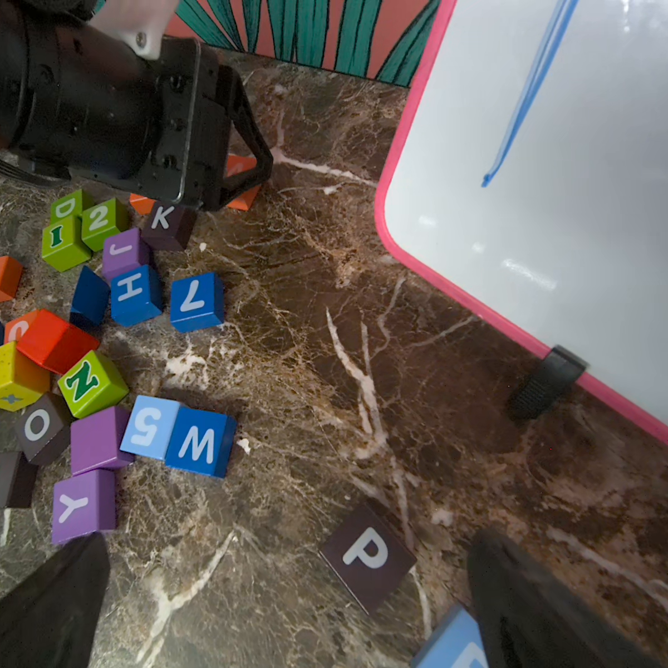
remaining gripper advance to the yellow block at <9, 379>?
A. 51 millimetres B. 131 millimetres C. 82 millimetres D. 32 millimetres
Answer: B
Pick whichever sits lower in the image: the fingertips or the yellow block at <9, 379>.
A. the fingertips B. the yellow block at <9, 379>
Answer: A
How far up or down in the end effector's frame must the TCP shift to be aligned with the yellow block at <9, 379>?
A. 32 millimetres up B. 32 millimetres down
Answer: B
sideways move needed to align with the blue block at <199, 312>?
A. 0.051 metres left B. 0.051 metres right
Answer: A
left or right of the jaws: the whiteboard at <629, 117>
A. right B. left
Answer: A
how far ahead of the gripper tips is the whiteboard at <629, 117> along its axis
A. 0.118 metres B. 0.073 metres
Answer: B
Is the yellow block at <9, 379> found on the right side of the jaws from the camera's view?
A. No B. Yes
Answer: A
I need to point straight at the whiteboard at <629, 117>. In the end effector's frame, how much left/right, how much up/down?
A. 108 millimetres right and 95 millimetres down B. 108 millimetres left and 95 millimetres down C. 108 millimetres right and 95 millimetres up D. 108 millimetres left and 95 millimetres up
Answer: C
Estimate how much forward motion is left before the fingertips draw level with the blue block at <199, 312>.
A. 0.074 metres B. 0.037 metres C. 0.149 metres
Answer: C
